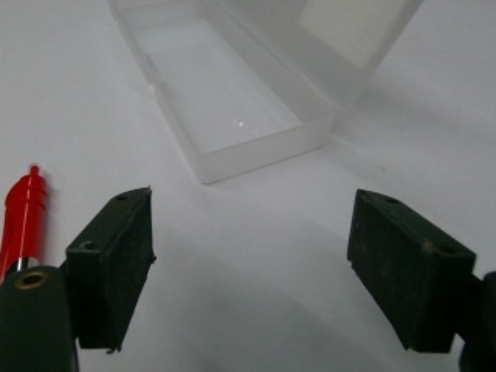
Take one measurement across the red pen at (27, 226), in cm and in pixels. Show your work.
True size: about 1.6 cm
Endpoints: (4, 224), (44, 228)
Apparent size = sqrt((44 - 4)^2 + (228 - 224)^2) = 40 px
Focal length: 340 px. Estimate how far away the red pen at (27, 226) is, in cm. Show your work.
Depth = focal length * true size / apparent size = 340 * 1.6 / 40 = 13.6 cm
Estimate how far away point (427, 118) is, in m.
0.184
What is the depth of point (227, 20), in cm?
26.5
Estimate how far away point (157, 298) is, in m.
0.120
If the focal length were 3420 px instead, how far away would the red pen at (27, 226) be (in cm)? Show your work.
Depth = focal length * true size / apparent size = 3420 * 1.6 / 40 = 136.8 cm
